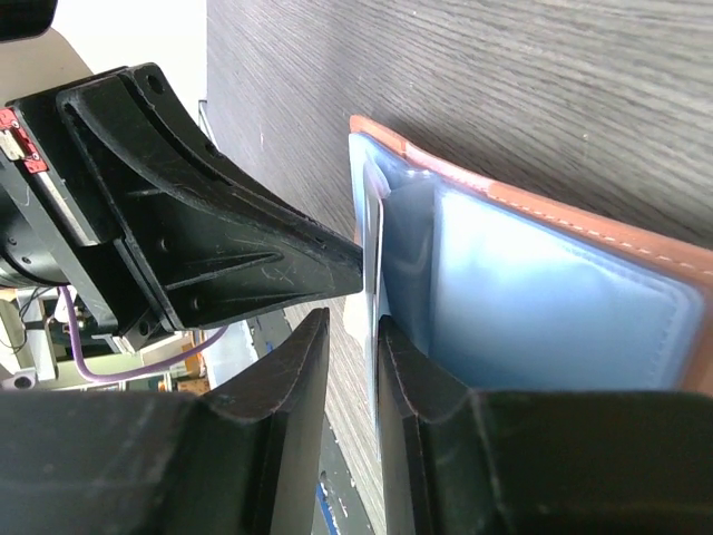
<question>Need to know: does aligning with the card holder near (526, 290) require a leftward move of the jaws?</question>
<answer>no</answer>
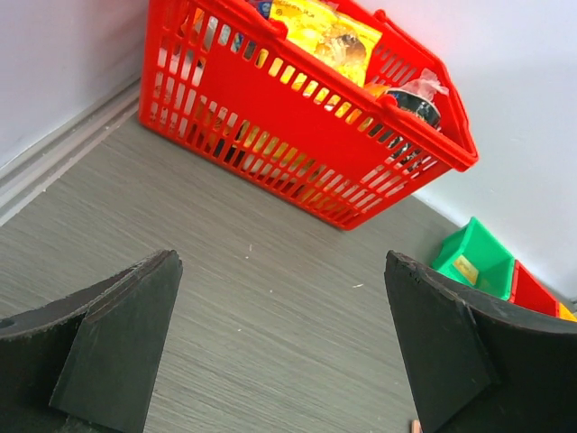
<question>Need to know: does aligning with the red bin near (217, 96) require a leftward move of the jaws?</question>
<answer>yes</answer>
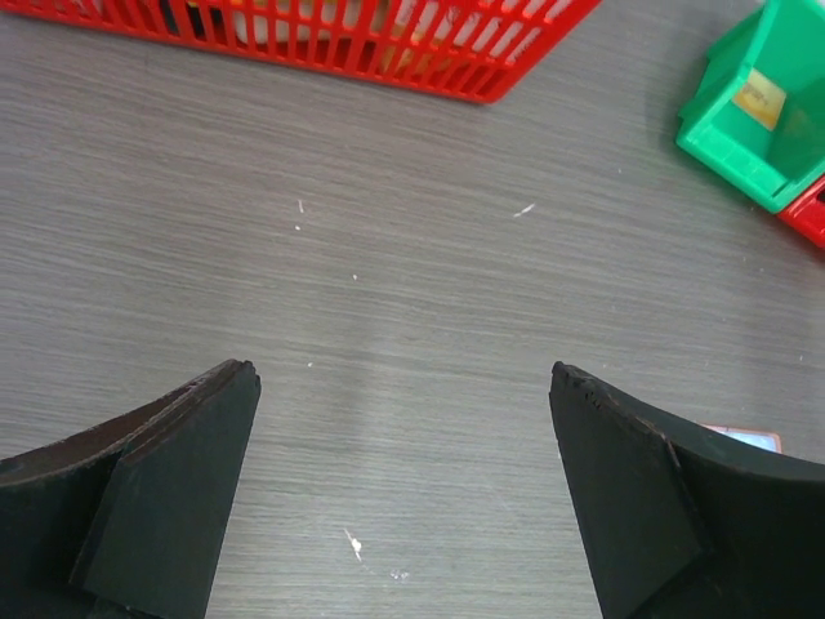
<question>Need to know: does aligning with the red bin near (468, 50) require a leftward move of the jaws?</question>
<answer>no</answer>
